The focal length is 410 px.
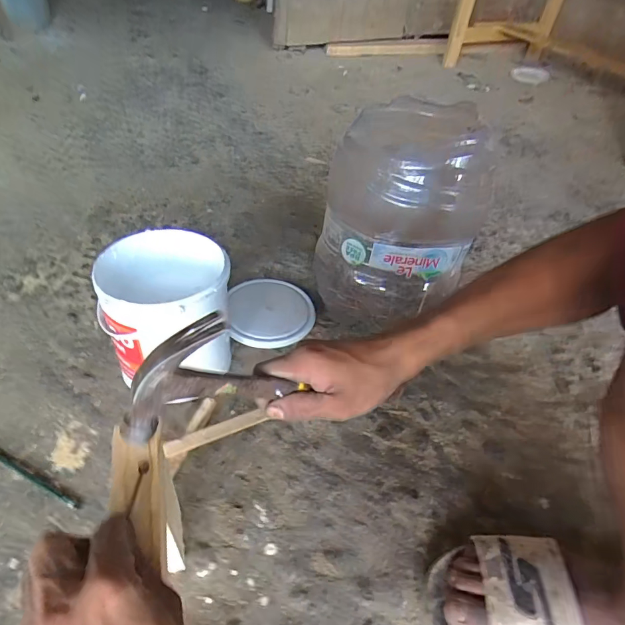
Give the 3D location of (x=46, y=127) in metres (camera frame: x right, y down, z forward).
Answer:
(-0.787, -0.547, 1.130)

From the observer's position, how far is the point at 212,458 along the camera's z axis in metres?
0.54

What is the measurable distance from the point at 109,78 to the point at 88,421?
4.965ft

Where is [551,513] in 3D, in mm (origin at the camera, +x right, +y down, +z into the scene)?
(299, 255, 558)

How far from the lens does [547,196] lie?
4.557 feet

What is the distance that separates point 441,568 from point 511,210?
989 mm

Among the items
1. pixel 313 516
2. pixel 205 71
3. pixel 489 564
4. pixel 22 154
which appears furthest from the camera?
pixel 205 71

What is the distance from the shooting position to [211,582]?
1.459 feet

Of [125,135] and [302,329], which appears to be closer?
[302,329]

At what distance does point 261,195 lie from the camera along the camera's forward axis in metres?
1.09

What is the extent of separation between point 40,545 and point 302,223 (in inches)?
34.85

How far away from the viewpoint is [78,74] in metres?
1.50

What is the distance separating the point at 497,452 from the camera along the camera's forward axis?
0.61 m

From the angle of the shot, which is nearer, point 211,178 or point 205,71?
point 211,178

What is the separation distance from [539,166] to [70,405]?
155.5 centimetres

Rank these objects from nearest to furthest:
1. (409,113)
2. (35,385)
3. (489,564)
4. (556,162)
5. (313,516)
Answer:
(489,564), (313,516), (35,385), (409,113), (556,162)

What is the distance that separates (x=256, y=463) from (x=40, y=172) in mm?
956

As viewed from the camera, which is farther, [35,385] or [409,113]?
[409,113]

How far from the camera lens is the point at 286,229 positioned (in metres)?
0.99

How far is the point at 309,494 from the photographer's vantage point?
0.53 metres

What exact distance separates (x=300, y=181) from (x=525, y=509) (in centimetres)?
95.7

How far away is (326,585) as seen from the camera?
0.46 metres

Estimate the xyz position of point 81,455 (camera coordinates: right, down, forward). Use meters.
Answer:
(-0.310, 0.190, 0.518)
